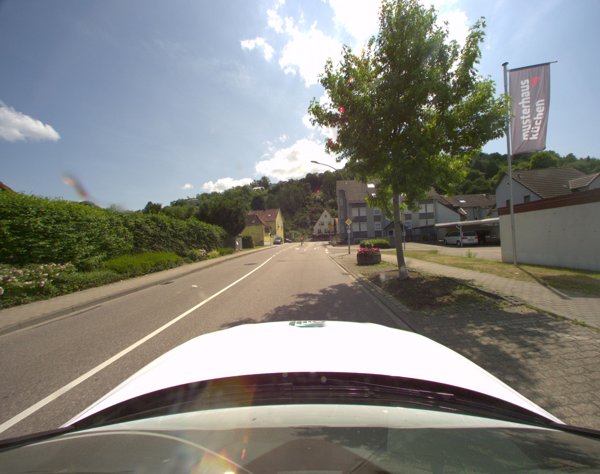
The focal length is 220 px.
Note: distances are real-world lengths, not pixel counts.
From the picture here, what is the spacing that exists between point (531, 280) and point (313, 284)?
5666mm

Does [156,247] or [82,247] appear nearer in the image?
[82,247]

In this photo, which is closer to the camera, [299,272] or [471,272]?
[471,272]

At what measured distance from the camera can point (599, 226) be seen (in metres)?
6.29

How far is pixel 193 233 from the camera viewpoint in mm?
17247

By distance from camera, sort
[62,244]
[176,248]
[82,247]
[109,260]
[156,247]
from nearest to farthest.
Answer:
[62,244] < [82,247] < [109,260] < [156,247] < [176,248]

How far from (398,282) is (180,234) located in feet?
48.0

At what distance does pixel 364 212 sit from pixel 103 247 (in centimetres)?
3577

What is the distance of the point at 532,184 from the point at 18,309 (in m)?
41.0

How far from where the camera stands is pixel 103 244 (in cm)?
951

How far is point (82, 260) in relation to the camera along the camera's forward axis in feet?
27.1

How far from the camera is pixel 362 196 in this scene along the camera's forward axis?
40318 mm

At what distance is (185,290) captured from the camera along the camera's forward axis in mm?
7252

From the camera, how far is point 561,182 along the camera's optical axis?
2671 cm

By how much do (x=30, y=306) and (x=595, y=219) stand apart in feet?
50.3

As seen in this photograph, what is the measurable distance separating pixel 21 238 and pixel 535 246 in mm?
16627

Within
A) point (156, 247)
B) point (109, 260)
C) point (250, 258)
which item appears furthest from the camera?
point (250, 258)

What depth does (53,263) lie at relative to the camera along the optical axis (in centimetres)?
712

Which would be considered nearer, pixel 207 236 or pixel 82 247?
pixel 82 247

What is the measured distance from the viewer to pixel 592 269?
6475 mm

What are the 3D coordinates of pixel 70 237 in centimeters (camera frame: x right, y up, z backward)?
(-820, -6, -786)

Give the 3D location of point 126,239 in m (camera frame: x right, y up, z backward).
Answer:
(-8.59, -0.18, -10.88)

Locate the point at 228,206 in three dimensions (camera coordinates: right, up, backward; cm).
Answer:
(-894, 342, -2660)
